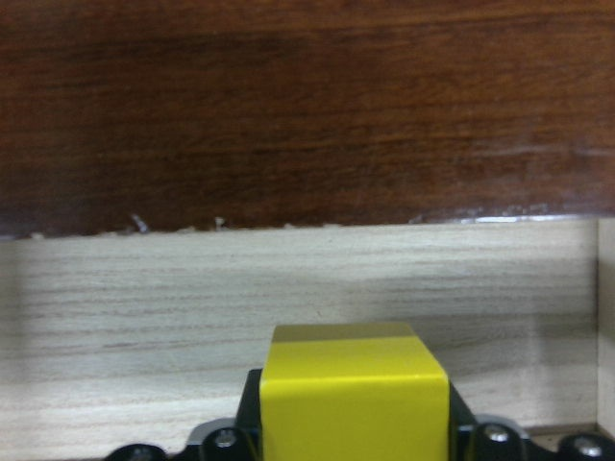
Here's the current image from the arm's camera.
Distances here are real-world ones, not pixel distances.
Estimate the distance that separates point (343, 239) and point (460, 44). Answer in a sentence.
Answer:
In the real scene, point (343, 239) and point (460, 44) are separated by 10.4 centimeters, point to point.
Which object has the greater depth, point (322, 409) or point (343, 239)? Answer in a sentence.
Answer:
Between point (322, 409) and point (343, 239), the more distant from the lens is point (343, 239).
Which of point (201, 105) and point (199, 304) is the camera farther from? Answer in a sentence.
Answer:
Between point (201, 105) and point (199, 304), the one lying at greater depth is point (199, 304).
distance camera point (376, 101)
Answer in a sentence.
Answer:
The camera sees point (376, 101) at a depth of 11.9 centimeters.
Which one is closer to the lens, point (460, 44) or point (564, 344), in this image? Answer in a sentence.
Answer:
When point (460, 44) and point (564, 344) are compared by distance to the camera, the closer is point (460, 44).
Estimate the distance that separates point (322, 409) and point (199, 304). Tell me briefly.
Answer:
Straight-line distance, point (322, 409) to point (199, 304): 9.3 centimeters.
In three-dimensional space, how far apart are point (201, 105) and point (564, 344)? Answer in a sentence.
Answer:
The distance from point (201, 105) to point (564, 344) is 20.1 centimeters.
